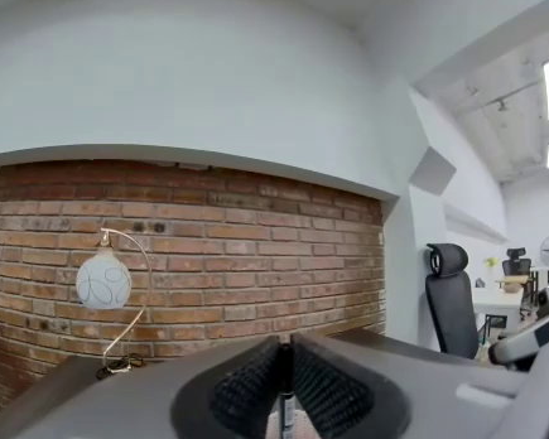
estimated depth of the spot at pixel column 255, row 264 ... 671 millimetres
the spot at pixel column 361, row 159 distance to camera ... 827 millimetres
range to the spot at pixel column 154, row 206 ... 586 millimetres
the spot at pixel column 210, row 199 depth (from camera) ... 664 millimetres
